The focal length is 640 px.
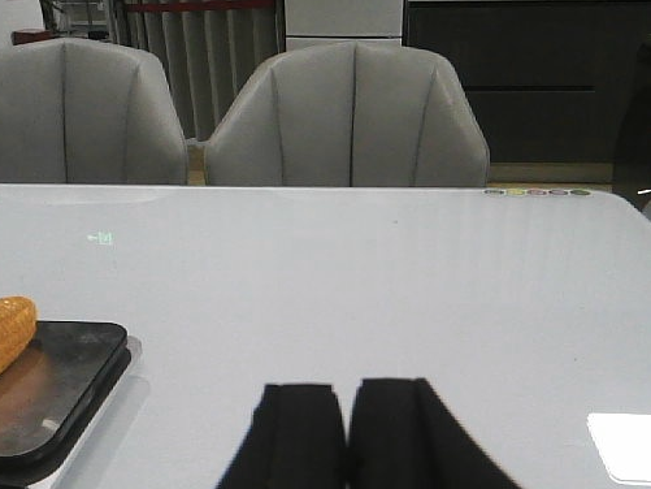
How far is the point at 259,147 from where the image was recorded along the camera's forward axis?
1118 millimetres

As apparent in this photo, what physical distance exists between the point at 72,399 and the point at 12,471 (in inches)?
2.01

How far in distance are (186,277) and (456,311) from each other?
259 millimetres

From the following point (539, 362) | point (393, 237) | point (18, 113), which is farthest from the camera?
point (18, 113)

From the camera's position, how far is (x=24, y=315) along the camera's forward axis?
1.360 feet

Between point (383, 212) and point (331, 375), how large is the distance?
0.35 meters

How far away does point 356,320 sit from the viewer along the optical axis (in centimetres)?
53.8

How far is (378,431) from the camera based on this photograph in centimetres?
10.1

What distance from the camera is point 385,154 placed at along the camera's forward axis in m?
1.13

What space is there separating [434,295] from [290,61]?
694 mm

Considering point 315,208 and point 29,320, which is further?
point 315,208

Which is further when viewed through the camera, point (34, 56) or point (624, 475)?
point (34, 56)

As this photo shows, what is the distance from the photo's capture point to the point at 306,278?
24.29 inches

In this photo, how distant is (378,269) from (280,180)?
21.62 inches

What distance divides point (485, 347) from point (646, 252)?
272 millimetres

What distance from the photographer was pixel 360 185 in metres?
1.16

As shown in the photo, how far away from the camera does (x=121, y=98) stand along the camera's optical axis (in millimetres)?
1141

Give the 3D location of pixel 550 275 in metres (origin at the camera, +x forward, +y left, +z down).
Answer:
(0.615, -0.216, 0.029)

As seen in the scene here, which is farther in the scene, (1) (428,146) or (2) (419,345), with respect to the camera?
(1) (428,146)

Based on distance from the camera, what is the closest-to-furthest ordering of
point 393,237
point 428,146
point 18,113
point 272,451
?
1. point 272,451
2. point 393,237
3. point 428,146
4. point 18,113

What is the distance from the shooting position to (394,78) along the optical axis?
1.11 metres

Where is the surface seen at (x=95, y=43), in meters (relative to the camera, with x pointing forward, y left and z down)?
(1.183, 0.418, -0.365)

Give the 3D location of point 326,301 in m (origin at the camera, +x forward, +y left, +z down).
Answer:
(0.573, -0.001, 0.051)
